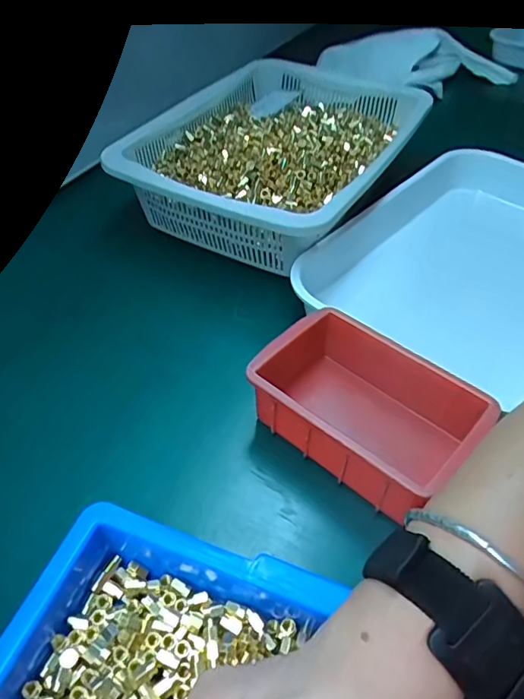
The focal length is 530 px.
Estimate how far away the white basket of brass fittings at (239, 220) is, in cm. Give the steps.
Opposite edges: (101, 165), (431, 98)
True size ≈ 36.6 cm
Size in pixels = √((431 - 101)² + (165 - 98)²) = 337 px
Distance = focal length × true size / size in pixels = 530 × 36.6 / 337 = 57.6 cm
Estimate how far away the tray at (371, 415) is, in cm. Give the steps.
Opposite edges: (276, 338), (455, 471)
True size ≈ 15.7 cm
Size in pixels = √((455 - 276)² + (471 - 338)²) = 223 px
Distance = focal length × true size / size in pixels = 530 × 15.7 / 223 = 37.3 cm
